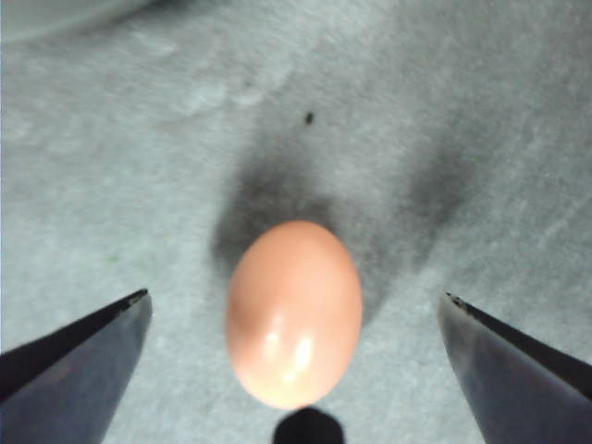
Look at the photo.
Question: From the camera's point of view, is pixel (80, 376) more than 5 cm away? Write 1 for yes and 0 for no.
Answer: 1

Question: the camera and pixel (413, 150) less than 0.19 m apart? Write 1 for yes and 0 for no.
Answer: 1

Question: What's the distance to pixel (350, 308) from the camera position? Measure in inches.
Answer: Roughly 4.8 in.

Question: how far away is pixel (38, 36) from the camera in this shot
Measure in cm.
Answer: Roughly 11.0 cm from the viewpoint.

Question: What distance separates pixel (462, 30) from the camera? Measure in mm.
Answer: 135 mm from the camera.

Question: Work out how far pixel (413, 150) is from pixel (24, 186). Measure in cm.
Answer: My estimate is 14.1 cm.

